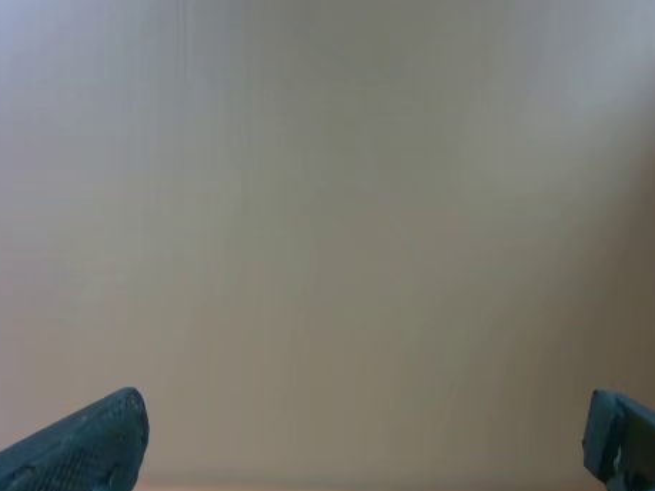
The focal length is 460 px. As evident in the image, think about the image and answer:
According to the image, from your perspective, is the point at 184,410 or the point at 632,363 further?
the point at 184,410

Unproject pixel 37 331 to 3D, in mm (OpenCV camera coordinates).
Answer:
(-417, 125, 713)

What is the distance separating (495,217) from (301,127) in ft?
0.966

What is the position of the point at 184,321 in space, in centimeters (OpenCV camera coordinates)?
(-20.1, 10.9, 68.2)

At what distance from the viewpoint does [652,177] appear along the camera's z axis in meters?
0.582

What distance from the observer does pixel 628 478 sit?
0.080 m

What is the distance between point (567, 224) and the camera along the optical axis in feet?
1.974

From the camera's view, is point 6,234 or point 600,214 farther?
point 6,234

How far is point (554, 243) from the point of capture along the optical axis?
0.605 metres

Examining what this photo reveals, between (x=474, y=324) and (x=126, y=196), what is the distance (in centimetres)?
52.3

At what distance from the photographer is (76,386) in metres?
0.710

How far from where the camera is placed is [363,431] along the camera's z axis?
0.654m

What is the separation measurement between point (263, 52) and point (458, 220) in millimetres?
356

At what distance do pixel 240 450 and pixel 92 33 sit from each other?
24.73 inches

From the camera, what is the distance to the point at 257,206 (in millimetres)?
660

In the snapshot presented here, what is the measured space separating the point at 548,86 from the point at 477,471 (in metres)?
0.543

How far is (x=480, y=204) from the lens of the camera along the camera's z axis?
617 millimetres

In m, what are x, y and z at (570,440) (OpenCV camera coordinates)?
(0.339, 0.273, 0.614)

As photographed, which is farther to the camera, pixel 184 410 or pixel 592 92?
pixel 184 410

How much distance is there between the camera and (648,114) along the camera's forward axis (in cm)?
57.9

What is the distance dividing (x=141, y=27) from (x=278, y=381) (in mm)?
534
